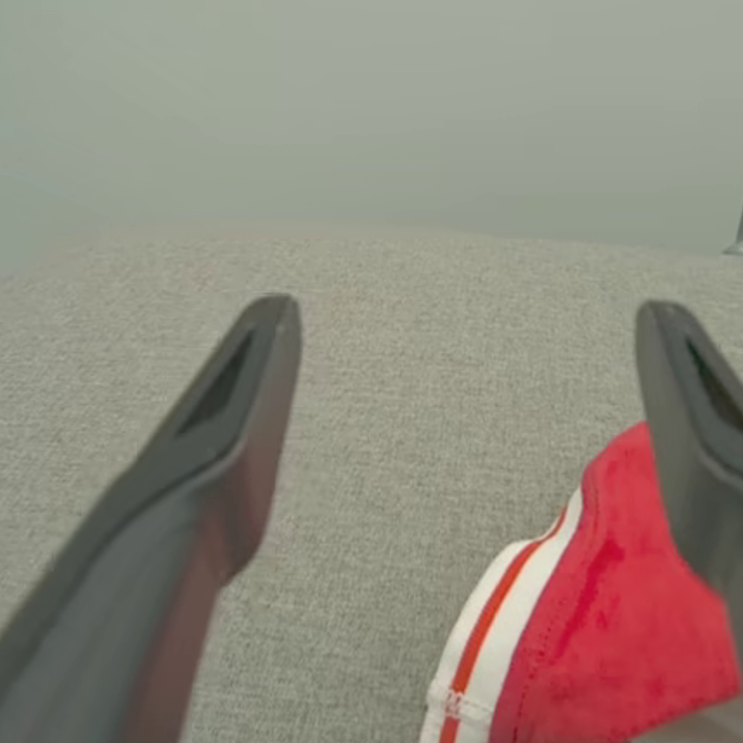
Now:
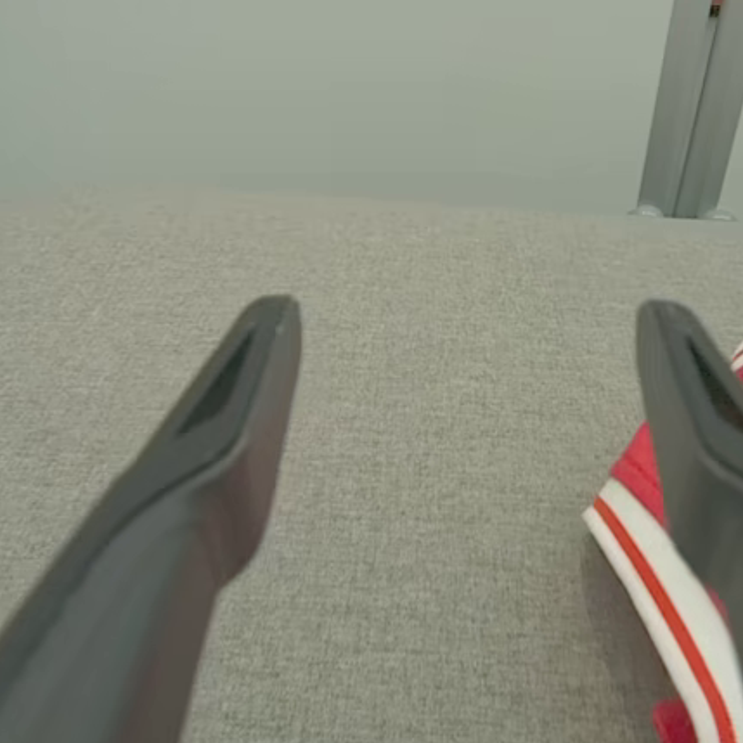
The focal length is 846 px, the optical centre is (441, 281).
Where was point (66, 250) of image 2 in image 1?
[198, 277]
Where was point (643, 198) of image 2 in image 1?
[742, 235]
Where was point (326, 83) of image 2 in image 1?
[430, 115]
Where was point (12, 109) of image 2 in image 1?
[131, 136]
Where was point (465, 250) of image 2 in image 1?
[581, 288]
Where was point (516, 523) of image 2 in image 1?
hidden
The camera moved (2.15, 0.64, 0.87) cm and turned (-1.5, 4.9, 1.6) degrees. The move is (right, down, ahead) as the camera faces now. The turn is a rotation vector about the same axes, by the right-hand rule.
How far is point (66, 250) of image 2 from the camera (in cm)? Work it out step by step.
In image 1: (198, 277)
Lens distortion: small
With the camera's turn undone = (198, 277) rotated by (1.5, -4.9, -1.6) degrees = (117, 262)
Parallax in x = 117 - 66 = 51 px
Pixels from centre = 117 - 441 = -324 px
Depth = (focal length · move right - pixels from centre · move ahead) / parallax = (846 · 2.15 - (-324) · 0.87) / 51 = (1818.9 - (-281.88)) / 51 = 2100.78 / 51 = 41.2 cm
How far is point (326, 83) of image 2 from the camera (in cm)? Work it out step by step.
In image 1: (430, 115)
Lens distortion: small
With the camera's turn undone = (430, 115) rotated by (1.5, -4.9, -1.6) degrees = (352, 92)
Parallax in x = 352 - 326 = 26 px
Pixels from centre = 352 - 441 = -89 px
Depth = (focal length · move right - pixels from centre · move ahead) / parallax = (846 · 2.15 - (-89) · 0.87) / 26 = (1818.9 - (-77.43)) / 26 = 1896.33 / 26 = 72.9 cm
